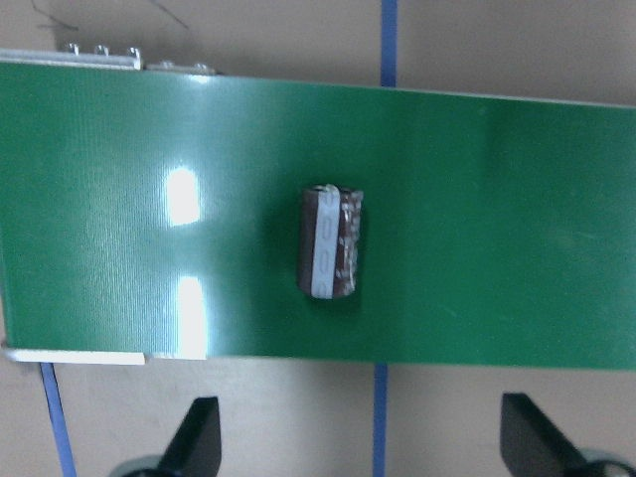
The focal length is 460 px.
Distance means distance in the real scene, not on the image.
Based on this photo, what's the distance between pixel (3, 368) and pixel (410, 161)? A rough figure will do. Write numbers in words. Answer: Thirty-one centimetres
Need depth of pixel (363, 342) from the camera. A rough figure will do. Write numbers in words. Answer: Twenty-five centimetres
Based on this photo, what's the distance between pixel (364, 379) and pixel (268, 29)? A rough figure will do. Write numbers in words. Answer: Twenty-four centimetres
